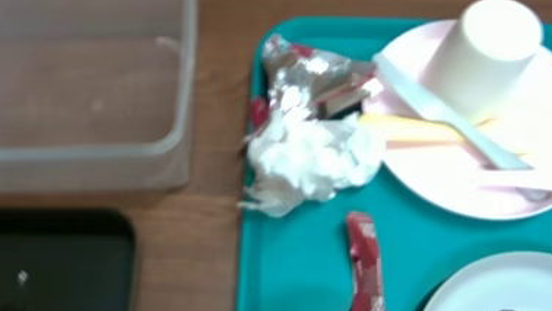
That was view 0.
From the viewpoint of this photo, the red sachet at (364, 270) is 34 cm away.
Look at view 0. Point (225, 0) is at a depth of 47 cm.
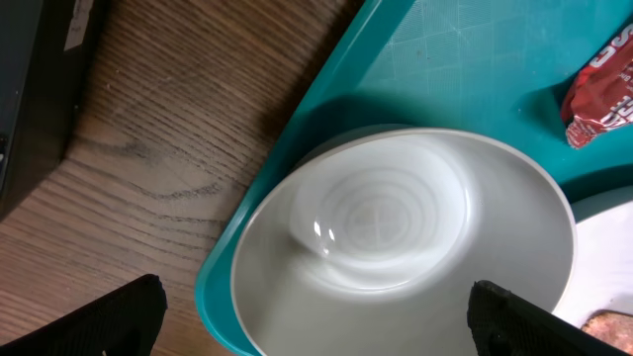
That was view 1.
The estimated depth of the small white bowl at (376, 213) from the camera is 15 cm.
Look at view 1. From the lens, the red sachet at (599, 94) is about 12 cm away.
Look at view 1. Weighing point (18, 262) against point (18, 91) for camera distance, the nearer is point (18, 91).
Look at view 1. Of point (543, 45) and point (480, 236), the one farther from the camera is point (480, 236).
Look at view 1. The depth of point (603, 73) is 12 cm.
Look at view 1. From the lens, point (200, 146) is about 14 cm away.
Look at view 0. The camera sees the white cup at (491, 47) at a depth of 34 cm.
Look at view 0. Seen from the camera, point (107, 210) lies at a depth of 34 cm.
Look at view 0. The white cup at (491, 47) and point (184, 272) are 28 cm apart.
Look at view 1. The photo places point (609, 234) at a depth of 16 cm.
